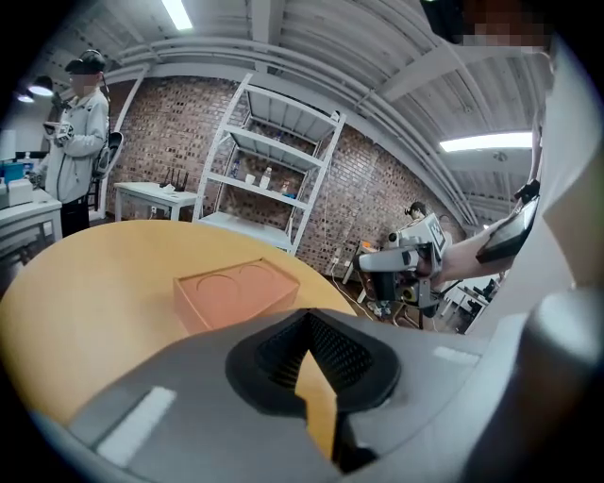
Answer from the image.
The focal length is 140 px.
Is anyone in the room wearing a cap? Yes, the person standing on the left has a dark cap on.
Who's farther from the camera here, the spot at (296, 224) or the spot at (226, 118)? spot at (296, 224)
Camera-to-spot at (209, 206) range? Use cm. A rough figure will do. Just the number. 171
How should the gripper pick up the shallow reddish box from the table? Grip it gently by one of its raised side walls and keep it level as you lift.
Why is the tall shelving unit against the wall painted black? It isn't black; it's white.
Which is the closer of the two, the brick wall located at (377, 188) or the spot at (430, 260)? spot at (430, 260)
